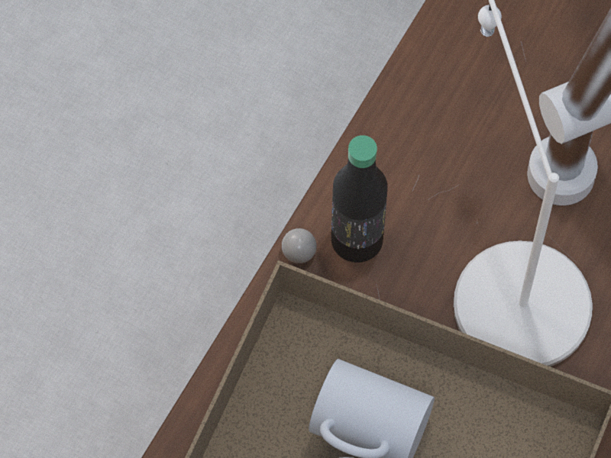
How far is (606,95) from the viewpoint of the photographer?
2.303 metres

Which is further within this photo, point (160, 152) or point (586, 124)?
point (160, 152)

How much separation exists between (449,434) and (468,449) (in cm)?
2.7

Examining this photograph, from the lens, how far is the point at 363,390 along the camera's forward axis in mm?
2350

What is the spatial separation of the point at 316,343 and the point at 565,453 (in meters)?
0.302

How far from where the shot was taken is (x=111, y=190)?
11.526 ft

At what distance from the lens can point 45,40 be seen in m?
3.628

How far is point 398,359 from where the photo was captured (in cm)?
245.6

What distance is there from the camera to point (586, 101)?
2.315 meters

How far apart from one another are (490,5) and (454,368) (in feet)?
1.506

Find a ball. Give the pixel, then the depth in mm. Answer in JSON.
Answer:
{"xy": [299, 246], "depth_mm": 2475}

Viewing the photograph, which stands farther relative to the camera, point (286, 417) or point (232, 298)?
point (232, 298)

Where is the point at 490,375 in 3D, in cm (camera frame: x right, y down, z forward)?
(20.7, 16.4, 244.8)

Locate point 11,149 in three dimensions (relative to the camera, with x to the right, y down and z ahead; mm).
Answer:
(-474, -129, 3543)

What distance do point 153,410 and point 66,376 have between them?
0.480 feet

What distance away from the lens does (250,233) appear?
3.483 m

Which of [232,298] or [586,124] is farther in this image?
[232,298]

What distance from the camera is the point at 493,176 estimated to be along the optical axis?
2.555m

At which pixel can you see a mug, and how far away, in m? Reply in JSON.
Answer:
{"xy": [370, 414], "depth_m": 2.341}
